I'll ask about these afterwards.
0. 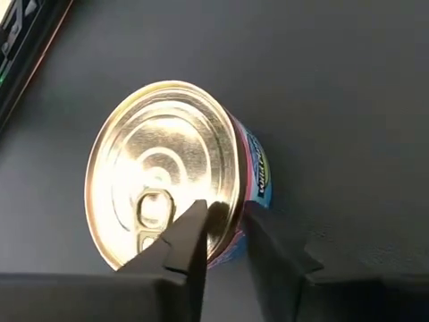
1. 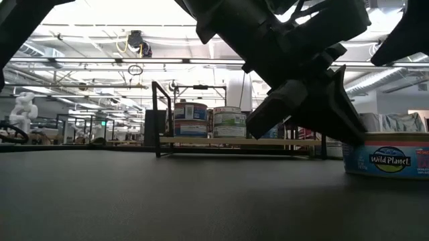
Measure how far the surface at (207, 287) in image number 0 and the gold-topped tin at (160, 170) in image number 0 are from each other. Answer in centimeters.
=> Around 6.8 cm, point to point.
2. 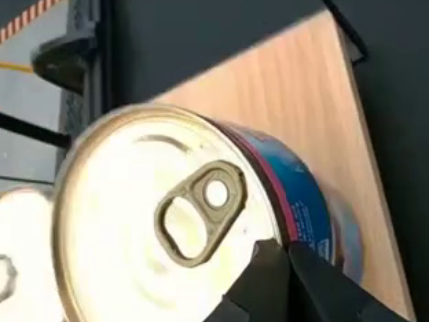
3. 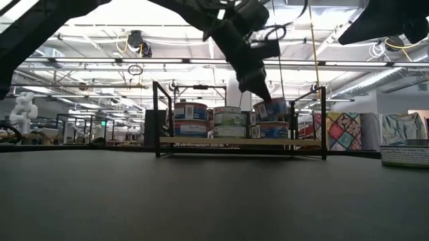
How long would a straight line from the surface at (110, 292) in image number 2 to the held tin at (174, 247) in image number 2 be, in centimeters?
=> Straight line: 3.0 cm.
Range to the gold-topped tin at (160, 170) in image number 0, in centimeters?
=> Close to 11.8 cm.
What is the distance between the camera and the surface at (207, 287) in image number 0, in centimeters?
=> Around 14.5 cm.
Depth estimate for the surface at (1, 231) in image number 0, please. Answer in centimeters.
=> It's roughly 25.5 cm from the lens.
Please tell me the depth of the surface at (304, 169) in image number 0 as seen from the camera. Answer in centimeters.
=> Around 13.1 cm.
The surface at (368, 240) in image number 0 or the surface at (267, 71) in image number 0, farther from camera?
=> Farther: the surface at (267, 71) in image number 0
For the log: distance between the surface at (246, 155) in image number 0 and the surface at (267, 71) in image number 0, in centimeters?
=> My estimate is 6.1 cm.
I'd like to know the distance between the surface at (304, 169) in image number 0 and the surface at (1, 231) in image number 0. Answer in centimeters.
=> Looks like 27.4 cm.
